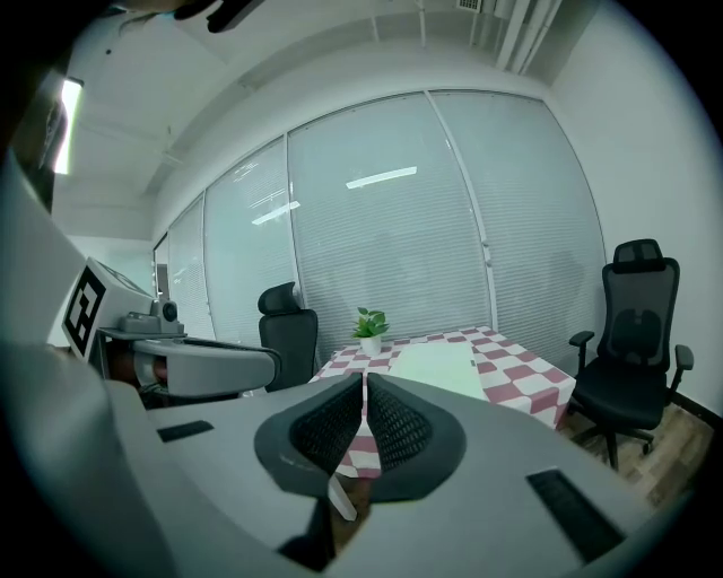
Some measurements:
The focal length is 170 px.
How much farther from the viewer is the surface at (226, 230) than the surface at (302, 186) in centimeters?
15.6
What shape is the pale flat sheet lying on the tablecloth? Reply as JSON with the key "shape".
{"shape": "rectangular"}
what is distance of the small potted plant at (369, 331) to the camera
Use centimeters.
76.4
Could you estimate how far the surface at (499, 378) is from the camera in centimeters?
36.8
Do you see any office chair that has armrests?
Yes, the black chair on the right has armrests.
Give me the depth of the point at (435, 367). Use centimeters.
43.8
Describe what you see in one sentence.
Beyond my gripper is a room with a table covered in a checkered cloth, a potted plant on it, black office chairs nearby, and large glass panels with blinds behind.
